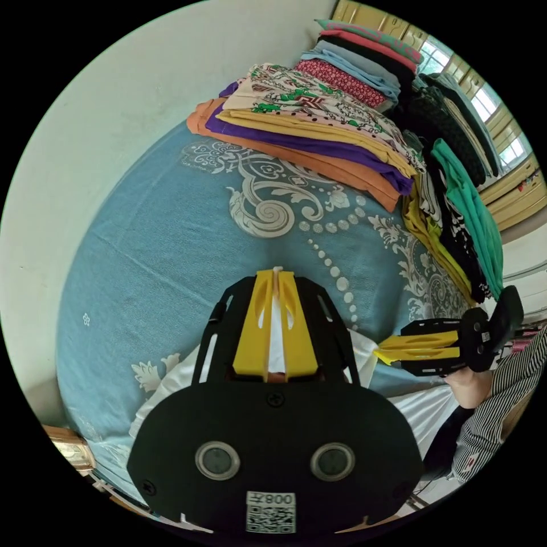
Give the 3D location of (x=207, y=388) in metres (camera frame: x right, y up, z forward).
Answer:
(-0.026, -0.042, 0.048)

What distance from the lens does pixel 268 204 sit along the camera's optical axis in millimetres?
280

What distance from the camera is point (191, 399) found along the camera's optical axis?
4.4 cm

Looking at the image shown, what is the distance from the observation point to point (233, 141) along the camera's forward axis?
0.937ft

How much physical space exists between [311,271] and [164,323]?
0.838 ft

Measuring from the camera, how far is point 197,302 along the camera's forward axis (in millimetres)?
226

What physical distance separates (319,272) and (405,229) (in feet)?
0.96

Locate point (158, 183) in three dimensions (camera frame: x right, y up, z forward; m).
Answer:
(-0.261, 0.206, 0.258)

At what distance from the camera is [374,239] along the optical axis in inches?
11.83

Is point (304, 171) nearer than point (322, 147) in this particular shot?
No

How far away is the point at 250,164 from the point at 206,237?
0.642ft

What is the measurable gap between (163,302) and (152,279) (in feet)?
0.15

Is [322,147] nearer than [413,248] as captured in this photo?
Yes

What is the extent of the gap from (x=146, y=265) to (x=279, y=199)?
0.27m

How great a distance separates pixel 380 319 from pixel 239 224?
31.9cm

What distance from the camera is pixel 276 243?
266mm

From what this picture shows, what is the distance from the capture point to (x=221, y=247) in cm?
25.0

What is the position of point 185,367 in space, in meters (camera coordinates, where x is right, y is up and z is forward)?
(-0.136, -0.134, 0.193)

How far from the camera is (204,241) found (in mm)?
248

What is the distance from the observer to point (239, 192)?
0.910 feet
